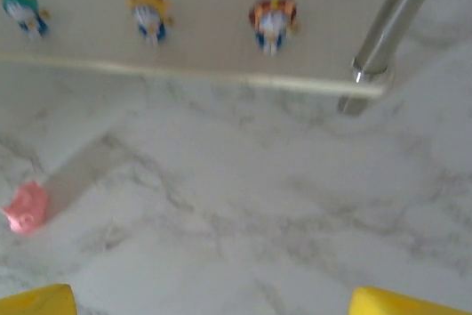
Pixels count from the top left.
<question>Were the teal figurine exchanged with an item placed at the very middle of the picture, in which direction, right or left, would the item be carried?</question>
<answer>Left</answer>
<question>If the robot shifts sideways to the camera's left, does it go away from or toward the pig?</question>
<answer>Toward</answer>
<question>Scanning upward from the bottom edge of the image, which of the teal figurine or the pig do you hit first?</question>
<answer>The pig</answer>
